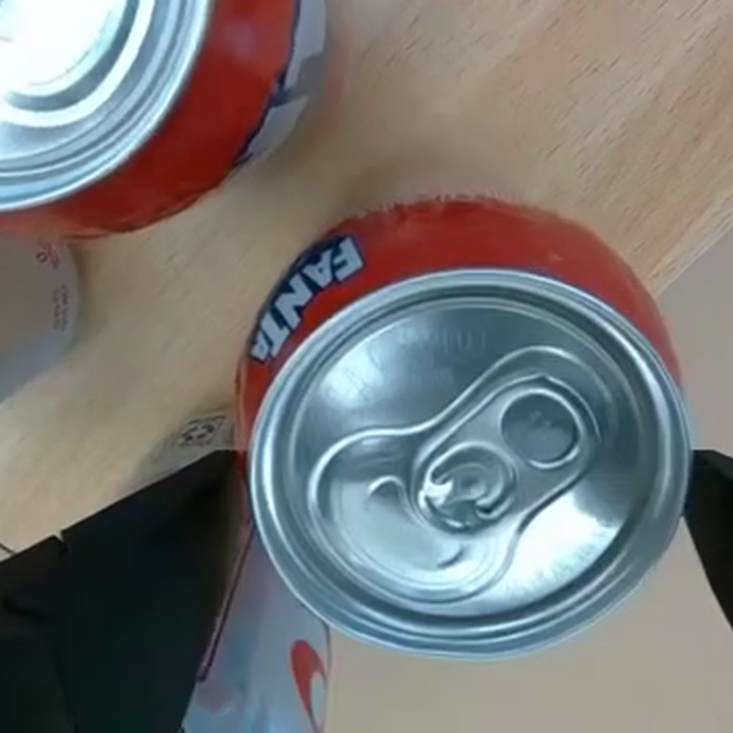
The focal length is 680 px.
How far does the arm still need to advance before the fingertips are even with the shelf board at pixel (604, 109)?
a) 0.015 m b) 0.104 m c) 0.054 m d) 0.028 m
b) 0.104 m
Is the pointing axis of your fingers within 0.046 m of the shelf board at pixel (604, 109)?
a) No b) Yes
a) No
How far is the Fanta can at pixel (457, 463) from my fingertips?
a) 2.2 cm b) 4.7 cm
a) 2.2 cm
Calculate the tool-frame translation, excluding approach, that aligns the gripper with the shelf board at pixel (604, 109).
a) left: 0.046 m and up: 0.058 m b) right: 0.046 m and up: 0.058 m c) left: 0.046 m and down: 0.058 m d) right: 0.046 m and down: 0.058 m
b) right: 0.046 m and up: 0.058 m
